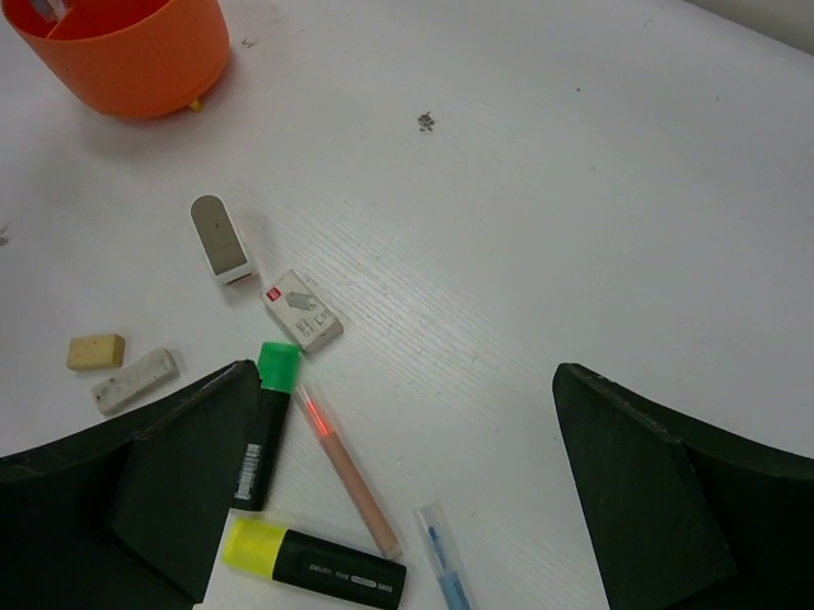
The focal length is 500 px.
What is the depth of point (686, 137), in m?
0.397
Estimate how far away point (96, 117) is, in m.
0.445
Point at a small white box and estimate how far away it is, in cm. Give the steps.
Location: (312, 324)
Edges: (276, 282), (327, 342)
Size in pixels = √((327 - 276)² + (342 - 282)²) = 79 px
Real size ≈ 5.6 cm
Depth = focal length · real size / size in pixels = 500 · 5.6 / 79 = 35.4 cm
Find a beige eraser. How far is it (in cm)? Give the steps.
Location: (97, 352)
Edges: (69, 352), (122, 352)
Size in pixels = 122 - 69 = 53 px
Real size ≈ 3.6 cm
Depth = focal length · real size / size in pixels = 500 · 3.6 / 53 = 34.0 cm
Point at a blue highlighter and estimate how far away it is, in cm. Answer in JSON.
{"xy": [430, 520], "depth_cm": 29.6}
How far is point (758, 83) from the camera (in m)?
0.415
